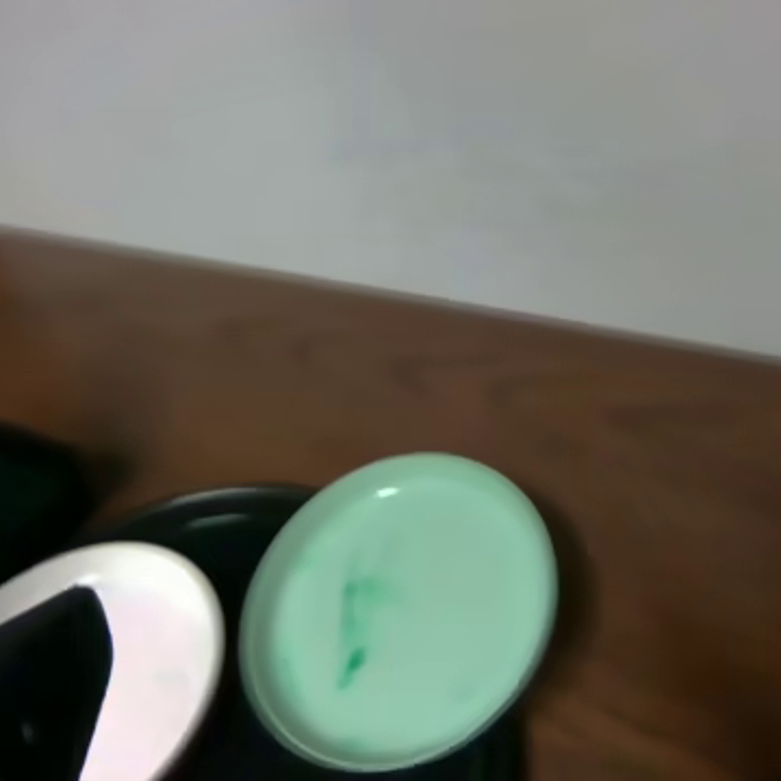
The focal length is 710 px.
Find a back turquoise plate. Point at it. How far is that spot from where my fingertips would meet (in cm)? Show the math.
Where the fingertips would meet: pixel (441, 646), depth: about 9.5 cm
Back turquoise plate: pixel (398, 617), depth: about 41.1 cm
Ahead = object depth - fingertip depth = 41.1 - 9.5 = 31.6 cm
Right of the fingertips: about -2.6 cm
Down from the fingertips: about 9.9 cm
Distance = sqrt(ahead^2 + right^2 + down^2) = sqrt(31.6^2 + (-2.6)^2 + 9.9^2) = 33.2 cm
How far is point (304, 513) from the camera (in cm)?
45.6
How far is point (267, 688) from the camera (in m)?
0.39
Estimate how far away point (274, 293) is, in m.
0.74
